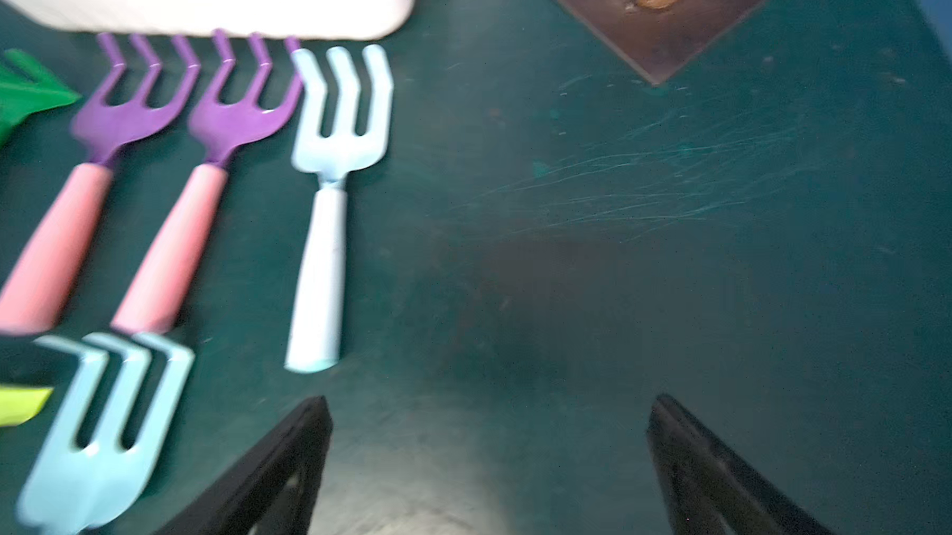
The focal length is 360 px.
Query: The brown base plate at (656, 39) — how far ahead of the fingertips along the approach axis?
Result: About 28.1 centimetres along the axis.
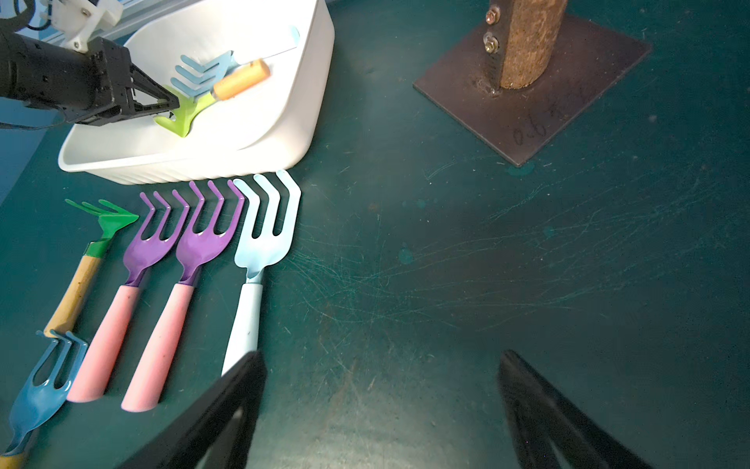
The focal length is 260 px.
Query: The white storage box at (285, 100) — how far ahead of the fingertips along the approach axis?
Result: About 19.4 centimetres along the axis.
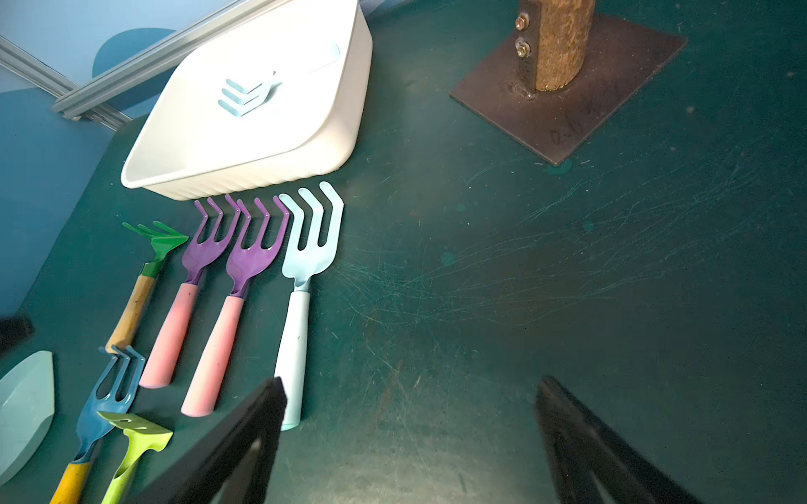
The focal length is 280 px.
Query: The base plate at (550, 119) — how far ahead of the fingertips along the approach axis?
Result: About 21.7 centimetres along the axis.
